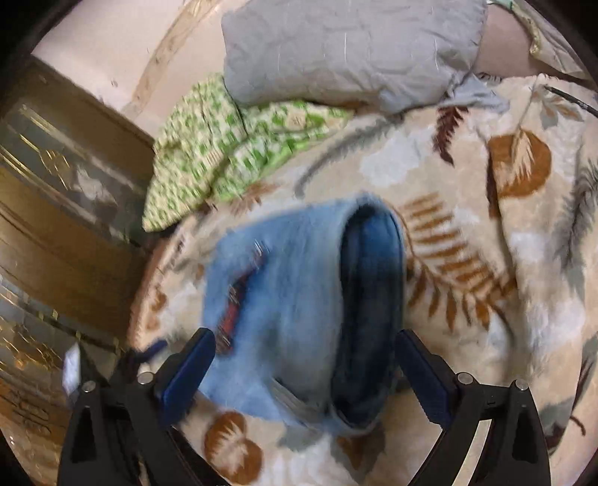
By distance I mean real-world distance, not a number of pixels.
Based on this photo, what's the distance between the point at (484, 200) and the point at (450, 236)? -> roughly 0.059 meters
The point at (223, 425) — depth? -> Depth: 0.232 meters.
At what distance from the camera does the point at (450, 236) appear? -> Roughly 0.185 meters from the viewpoint.
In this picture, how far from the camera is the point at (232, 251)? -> It's about 0.240 meters away.
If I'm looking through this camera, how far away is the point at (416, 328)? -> Roughly 0.171 meters from the viewpoint.
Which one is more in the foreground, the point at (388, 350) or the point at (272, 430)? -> The point at (388, 350), I think.
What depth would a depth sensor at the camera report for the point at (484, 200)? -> 0.172 meters.
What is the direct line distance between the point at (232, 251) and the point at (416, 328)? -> It's about 0.196 meters.
